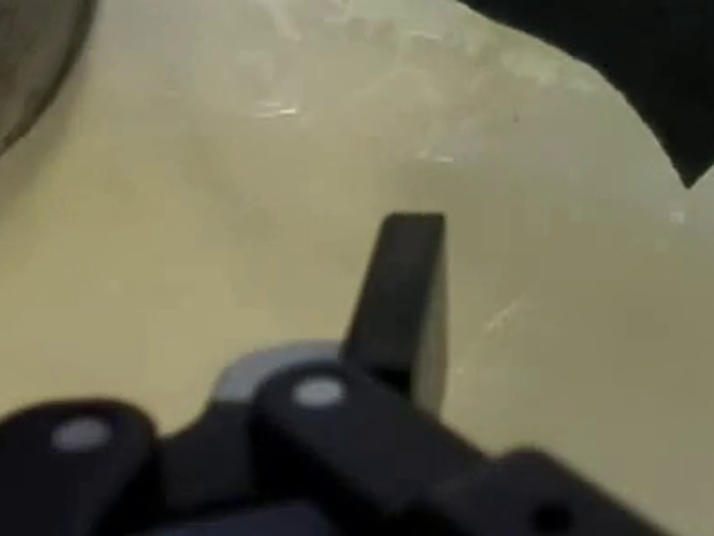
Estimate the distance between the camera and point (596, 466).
Roughly 39.8 cm.

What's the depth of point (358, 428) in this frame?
Point (358, 428) sits about 11.3 cm away.

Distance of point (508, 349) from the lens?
38.5 cm or so.

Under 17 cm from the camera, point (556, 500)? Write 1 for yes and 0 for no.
1

